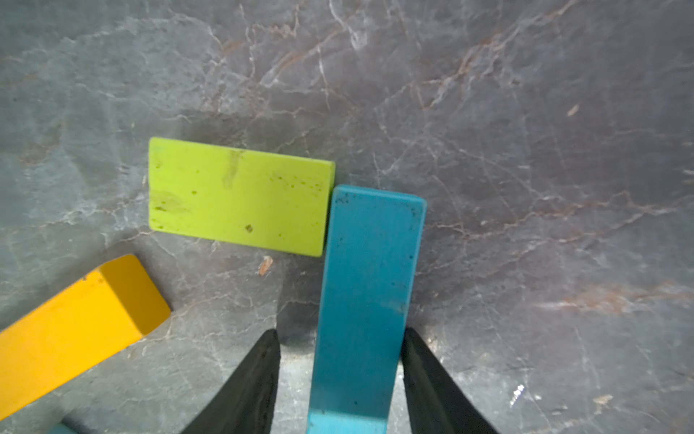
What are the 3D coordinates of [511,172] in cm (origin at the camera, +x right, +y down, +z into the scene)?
(6.1, -1.3, 8.7)

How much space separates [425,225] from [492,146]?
0.114 ft

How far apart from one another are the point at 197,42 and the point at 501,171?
0.119 meters

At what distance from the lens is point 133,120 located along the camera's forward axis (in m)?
0.094

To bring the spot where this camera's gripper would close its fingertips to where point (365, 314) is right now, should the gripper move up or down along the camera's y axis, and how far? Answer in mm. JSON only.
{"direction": "up", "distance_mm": 18}

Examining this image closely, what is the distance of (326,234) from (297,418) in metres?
0.083

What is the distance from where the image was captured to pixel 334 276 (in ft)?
0.264

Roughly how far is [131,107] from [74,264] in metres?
0.070

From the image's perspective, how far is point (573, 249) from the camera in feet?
0.292

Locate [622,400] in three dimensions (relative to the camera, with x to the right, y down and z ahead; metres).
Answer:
(0.111, 0.070, 0.096)

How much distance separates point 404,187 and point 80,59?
0.132m

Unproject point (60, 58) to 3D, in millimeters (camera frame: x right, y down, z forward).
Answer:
(-108, -54, 93)

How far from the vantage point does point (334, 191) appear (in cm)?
7.7

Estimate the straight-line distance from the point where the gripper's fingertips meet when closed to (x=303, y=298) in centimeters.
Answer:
2.4

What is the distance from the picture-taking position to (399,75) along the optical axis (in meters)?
0.085

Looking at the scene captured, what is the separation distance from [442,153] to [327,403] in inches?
3.70

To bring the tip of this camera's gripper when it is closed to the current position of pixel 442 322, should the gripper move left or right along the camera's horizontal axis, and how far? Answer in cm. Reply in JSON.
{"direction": "right", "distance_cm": 4.0}

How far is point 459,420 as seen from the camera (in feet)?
0.188

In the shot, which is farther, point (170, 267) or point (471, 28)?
point (170, 267)

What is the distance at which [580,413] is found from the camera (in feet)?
0.321

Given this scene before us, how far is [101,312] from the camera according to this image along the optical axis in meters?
0.090

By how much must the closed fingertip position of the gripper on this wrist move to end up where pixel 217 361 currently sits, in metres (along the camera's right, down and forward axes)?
(-0.056, 0.012, 0.012)

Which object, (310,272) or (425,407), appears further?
(310,272)

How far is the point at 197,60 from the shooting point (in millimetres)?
89

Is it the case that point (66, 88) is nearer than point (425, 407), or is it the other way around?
point (425, 407)
